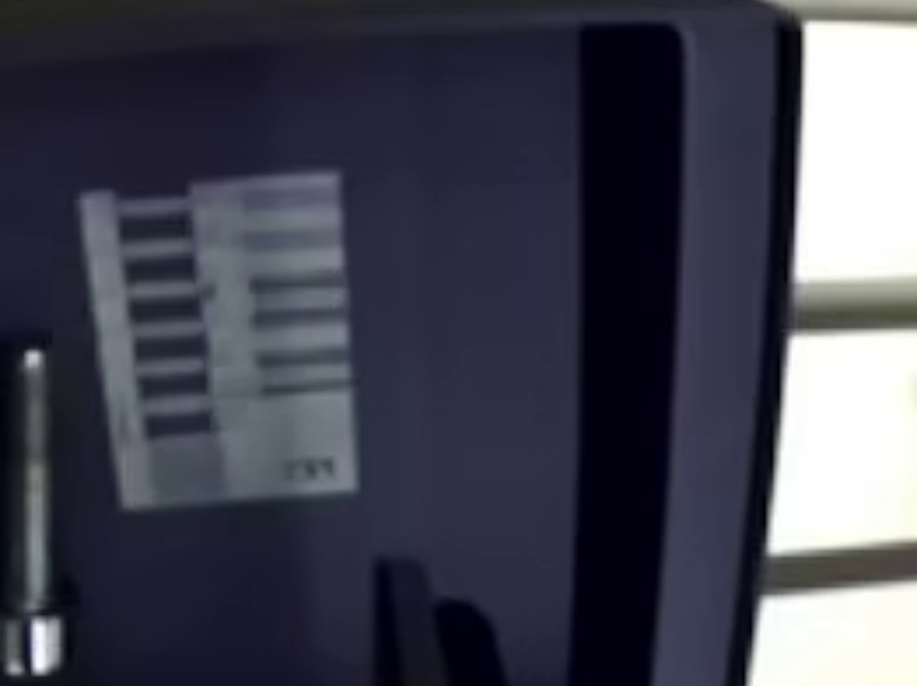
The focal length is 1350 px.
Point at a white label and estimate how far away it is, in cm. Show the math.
Location: (211, 260)
Opposite edges: (99, 352), (346, 329)
Apparent size = sqrt((346 - 99)^2 + (352 - 329)^2) = 248 px
Actual size: about 3.5 cm
Distance from the camera = focal length * actual size / apparent size = 1350 * 3.5 / 248 = 19.1 cm
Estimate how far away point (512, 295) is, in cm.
18.9
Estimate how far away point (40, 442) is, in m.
0.189
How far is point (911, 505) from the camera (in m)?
0.215
